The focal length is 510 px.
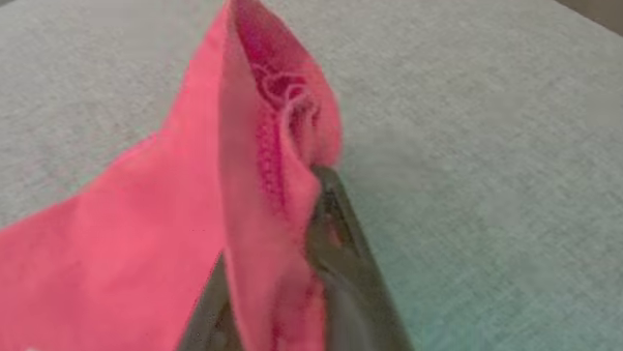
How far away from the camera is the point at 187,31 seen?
21.5 cm

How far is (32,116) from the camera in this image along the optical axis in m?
0.190

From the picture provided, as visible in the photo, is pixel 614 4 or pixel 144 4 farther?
pixel 614 4

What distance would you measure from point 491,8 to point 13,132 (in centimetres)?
20.0

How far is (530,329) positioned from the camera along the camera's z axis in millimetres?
135

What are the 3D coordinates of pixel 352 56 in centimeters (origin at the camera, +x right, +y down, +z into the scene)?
(1.6, -4.7, 19.9)

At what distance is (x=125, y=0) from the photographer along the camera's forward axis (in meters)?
0.236

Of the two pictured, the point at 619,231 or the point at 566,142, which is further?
the point at 566,142

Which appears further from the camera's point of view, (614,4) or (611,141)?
(614,4)

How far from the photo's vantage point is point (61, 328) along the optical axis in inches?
5.27

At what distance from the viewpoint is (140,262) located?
0.446ft

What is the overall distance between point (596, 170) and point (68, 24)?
0.734 feet

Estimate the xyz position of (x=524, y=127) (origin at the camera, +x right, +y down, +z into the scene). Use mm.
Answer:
(72, -16, 175)

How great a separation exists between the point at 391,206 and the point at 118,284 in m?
0.081

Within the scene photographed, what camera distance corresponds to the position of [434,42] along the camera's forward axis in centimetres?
20.3

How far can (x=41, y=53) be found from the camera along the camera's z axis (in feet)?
0.706

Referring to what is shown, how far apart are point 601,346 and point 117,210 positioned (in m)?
0.133

